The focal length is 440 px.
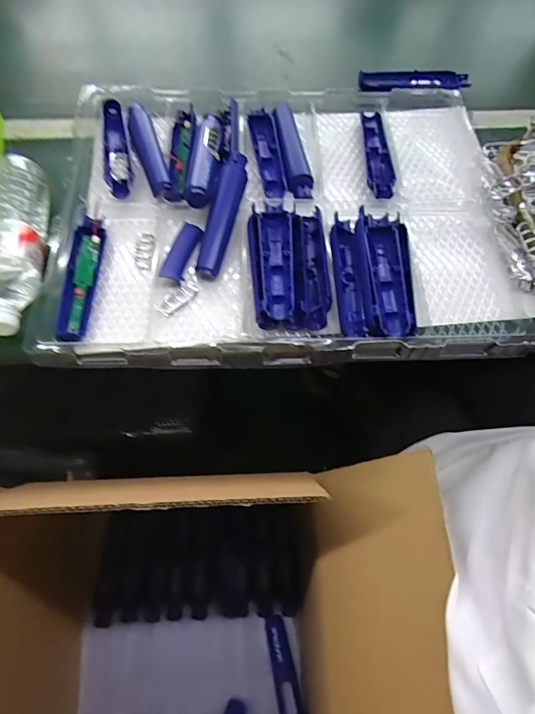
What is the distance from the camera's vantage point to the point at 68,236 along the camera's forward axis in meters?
0.53

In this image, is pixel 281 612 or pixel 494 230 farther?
pixel 281 612

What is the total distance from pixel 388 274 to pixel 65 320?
1.220 feet

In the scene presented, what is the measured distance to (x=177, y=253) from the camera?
0.53 m

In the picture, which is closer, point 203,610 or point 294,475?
point 294,475

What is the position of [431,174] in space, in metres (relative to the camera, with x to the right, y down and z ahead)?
(0.225, -0.251, 0.599)

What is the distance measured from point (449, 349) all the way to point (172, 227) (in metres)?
0.37

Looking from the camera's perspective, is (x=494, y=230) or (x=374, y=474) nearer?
(x=374, y=474)

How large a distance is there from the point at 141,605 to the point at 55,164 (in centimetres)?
67.5

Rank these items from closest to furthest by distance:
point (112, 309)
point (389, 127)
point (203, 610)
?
point (112, 309) < point (389, 127) < point (203, 610)

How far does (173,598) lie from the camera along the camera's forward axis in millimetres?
720

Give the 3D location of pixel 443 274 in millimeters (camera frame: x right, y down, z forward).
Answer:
(213, -100, 526)

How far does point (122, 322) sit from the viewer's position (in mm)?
510

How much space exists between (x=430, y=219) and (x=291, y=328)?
0.24 m

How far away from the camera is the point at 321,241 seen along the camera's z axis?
54.2 cm

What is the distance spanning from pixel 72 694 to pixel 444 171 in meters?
1.02

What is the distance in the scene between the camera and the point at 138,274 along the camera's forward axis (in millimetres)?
534

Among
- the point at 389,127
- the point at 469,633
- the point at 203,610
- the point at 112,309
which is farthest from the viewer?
the point at 203,610

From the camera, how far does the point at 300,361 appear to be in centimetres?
48.7

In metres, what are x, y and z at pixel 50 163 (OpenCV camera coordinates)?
(-0.281, -0.252, 0.566)

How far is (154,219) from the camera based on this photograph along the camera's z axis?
56.5 centimetres

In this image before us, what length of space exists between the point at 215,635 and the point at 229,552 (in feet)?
0.43

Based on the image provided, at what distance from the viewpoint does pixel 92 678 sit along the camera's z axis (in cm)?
69.4
